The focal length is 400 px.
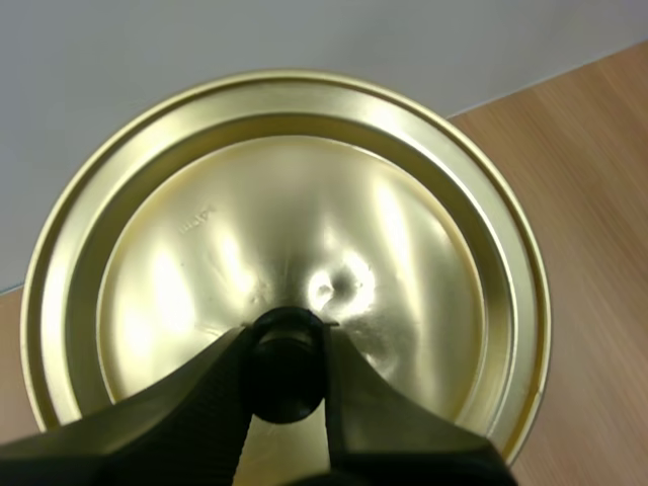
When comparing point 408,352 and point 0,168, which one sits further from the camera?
point 0,168

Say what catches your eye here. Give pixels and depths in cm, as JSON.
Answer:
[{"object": "shiny brass-coloured lid", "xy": [305, 204], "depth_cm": 15.7}]

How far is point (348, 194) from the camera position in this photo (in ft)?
0.520

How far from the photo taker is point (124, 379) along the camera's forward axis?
150 mm

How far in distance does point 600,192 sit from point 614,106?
0.106 metres

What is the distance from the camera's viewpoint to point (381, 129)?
0.152 metres

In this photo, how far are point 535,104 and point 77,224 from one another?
0.439 metres

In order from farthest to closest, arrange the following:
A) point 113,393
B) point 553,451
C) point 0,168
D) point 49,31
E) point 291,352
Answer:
point 49,31
point 0,168
point 553,451
point 113,393
point 291,352

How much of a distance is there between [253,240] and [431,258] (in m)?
0.072

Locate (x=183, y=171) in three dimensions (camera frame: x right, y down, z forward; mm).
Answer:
(-59, -28, 156)

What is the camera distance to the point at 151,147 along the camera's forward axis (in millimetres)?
146

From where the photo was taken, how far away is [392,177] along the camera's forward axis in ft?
0.525

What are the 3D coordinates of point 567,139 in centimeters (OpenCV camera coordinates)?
(24.6, -10.7, 40.6)

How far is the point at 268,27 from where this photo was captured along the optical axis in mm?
447

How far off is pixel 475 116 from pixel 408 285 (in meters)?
0.319

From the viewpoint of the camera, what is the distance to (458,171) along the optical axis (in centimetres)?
15.2

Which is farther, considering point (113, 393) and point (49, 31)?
point (49, 31)

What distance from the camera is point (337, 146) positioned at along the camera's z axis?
0.160 meters
